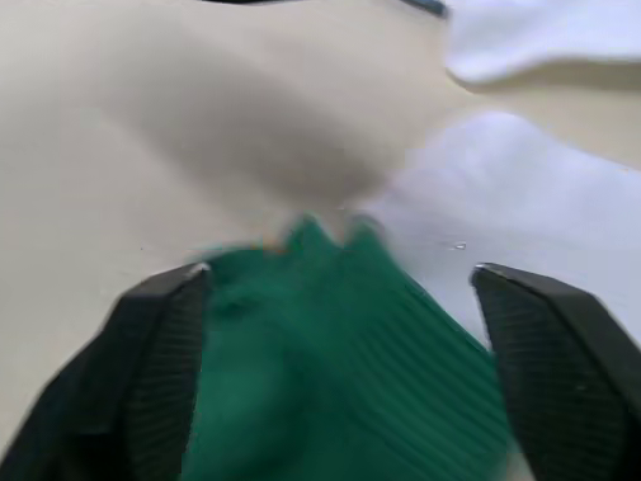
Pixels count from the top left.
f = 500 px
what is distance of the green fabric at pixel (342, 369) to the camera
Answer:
15.4 cm
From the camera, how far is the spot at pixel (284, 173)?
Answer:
21.5 cm
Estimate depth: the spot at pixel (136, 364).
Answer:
6.4 cm
